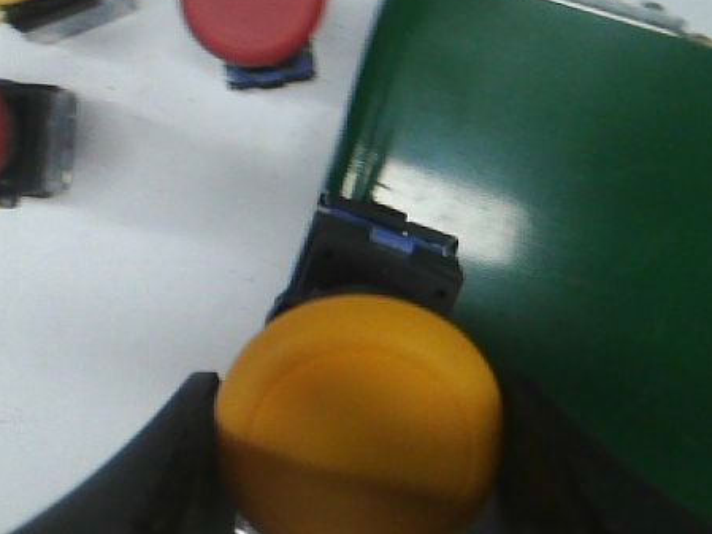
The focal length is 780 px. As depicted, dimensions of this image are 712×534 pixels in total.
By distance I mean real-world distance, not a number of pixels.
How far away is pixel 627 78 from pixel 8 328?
0.726ft

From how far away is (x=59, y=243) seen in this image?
277 mm

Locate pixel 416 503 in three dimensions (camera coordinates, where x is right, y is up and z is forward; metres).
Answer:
(0.008, -0.032, 0.106)

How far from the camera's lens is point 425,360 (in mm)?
107

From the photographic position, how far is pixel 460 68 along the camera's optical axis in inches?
8.14

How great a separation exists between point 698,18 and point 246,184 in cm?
17.1

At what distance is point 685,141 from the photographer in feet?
0.69

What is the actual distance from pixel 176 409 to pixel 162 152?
0.597 feet

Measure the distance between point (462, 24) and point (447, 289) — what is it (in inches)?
3.51

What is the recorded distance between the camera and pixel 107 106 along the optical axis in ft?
0.89

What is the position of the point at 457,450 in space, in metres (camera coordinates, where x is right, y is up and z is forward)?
(0.014, -0.025, 0.107)

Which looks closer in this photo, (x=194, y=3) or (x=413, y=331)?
(x=413, y=331)

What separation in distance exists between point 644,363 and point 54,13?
204 mm

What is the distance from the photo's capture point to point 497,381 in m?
0.12

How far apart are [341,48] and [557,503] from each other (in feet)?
0.69

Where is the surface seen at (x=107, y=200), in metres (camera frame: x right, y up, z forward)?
(-0.088, 0.024, 0.275)

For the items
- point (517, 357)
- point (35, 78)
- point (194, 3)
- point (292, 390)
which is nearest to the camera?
point (292, 390)

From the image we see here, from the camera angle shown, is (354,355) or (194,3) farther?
(194,3)

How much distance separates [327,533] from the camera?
106 millimetres

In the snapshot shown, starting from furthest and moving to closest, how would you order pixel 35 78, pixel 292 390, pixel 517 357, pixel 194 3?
pixel 35 78 > pixel 517 357 > pixel 194 3 > pixel 292 390

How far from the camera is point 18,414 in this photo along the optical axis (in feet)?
0.93

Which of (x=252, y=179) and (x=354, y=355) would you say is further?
(x=252, y=179)

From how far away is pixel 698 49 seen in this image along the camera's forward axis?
0.21m
